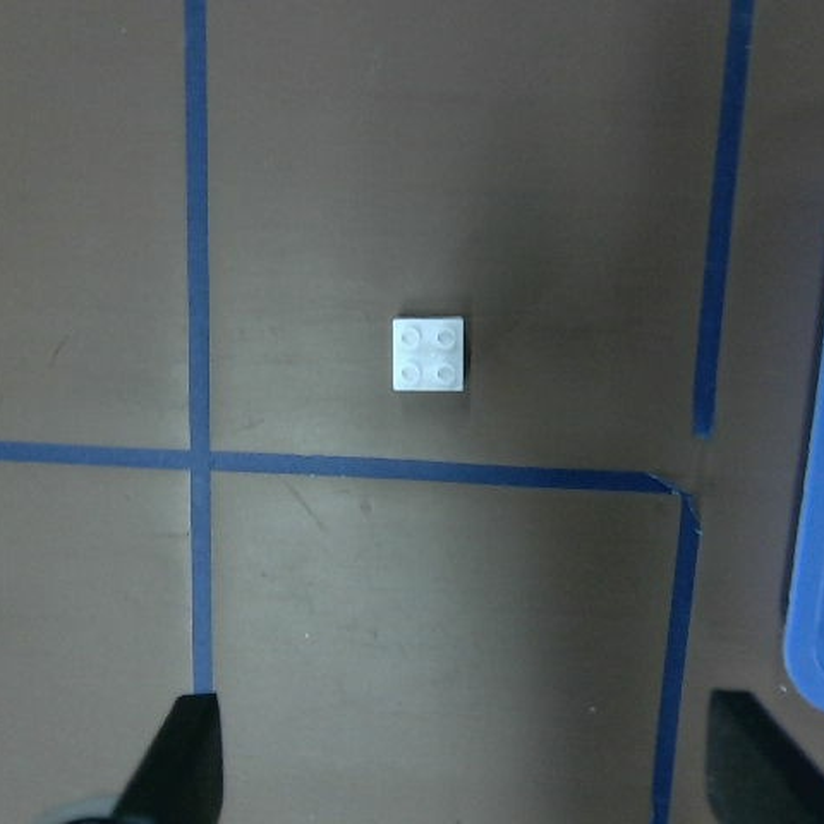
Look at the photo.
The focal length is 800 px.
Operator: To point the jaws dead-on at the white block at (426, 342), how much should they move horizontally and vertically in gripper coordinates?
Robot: Left: 0.2in and up: 2.7in.
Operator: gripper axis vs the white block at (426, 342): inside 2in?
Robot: No.
